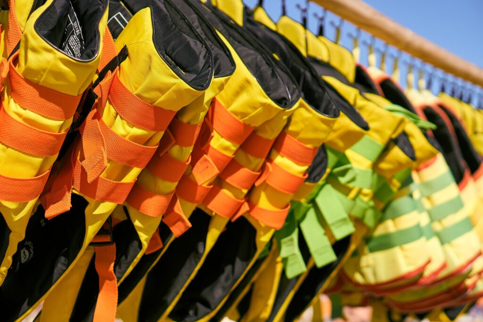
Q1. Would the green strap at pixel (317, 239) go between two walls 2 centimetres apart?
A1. nope

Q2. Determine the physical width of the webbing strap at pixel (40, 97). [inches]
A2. 1.6 inches

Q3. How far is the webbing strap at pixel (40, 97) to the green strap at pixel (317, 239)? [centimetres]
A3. 80.5 centimetres

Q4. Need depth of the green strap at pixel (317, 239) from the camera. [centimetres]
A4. 185.0 centimetres

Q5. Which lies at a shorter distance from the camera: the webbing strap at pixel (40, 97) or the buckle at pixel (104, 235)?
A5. the webbing strap

